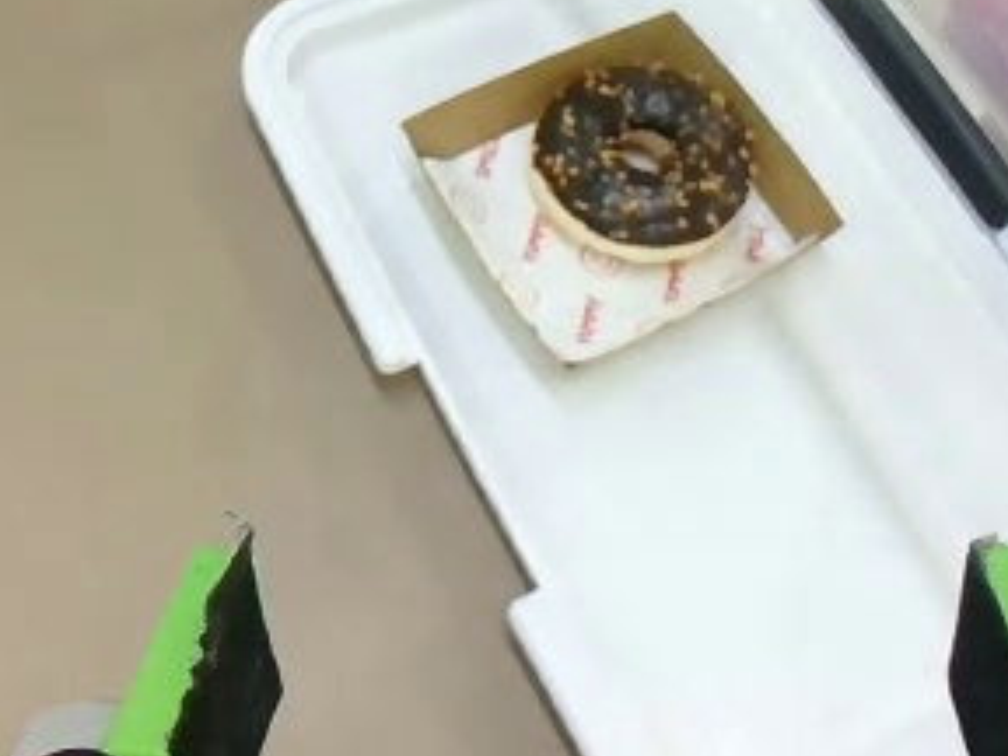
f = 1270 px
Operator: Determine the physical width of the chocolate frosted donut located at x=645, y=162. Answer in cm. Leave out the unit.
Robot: 9.0
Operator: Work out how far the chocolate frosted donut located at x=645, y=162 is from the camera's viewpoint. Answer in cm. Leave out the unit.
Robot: 52.5
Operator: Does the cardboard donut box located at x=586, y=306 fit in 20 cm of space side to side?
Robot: yep
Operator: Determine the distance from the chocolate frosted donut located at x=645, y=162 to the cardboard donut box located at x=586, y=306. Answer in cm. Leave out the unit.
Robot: 6.5
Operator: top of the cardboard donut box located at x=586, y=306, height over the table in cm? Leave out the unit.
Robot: 2.8
